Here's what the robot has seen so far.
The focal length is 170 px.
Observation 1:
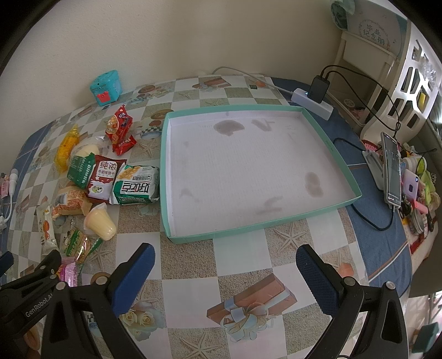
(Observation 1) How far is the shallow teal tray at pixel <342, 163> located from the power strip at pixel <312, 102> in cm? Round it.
21
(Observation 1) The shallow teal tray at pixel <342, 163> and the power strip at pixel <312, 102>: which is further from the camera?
power strip
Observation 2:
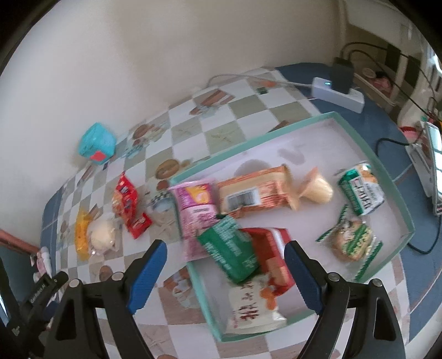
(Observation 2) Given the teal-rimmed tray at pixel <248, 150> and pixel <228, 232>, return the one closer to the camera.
pixel <228, 232>
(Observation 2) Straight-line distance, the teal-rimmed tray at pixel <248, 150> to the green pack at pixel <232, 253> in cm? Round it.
15
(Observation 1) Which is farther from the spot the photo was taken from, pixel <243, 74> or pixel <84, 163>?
pixel <243, 74>
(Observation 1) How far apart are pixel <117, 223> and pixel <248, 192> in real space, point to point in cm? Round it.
19
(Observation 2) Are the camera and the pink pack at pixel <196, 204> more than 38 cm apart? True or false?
False.
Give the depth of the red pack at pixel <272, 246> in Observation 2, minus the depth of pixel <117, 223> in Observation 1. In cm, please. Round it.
-5
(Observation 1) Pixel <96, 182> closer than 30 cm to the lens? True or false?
True.
